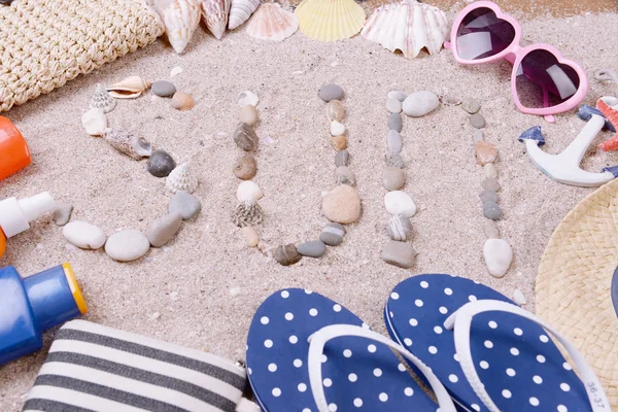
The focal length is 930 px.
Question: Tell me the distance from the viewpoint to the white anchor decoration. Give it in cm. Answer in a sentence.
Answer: Measured from the camera, the white anchor decoration is 86.8 cm away.

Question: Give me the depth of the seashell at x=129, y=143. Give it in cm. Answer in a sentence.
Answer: Relative to the camera, the seashell at x=129, y=143 sits at a depth of 83.7 cm.

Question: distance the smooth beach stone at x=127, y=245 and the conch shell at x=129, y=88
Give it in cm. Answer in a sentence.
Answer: A string stretched from the smooth beach stone at x=127, y=245 to the conch shell at x=129, y=88 would measure 18.5 cm.

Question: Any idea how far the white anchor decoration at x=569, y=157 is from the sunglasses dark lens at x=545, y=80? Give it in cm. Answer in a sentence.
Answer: The sunglasses dark lens at x=545, y=80 lies at a distance from the white anchor decoration at x=569, y=157 of about 9.4 cm.

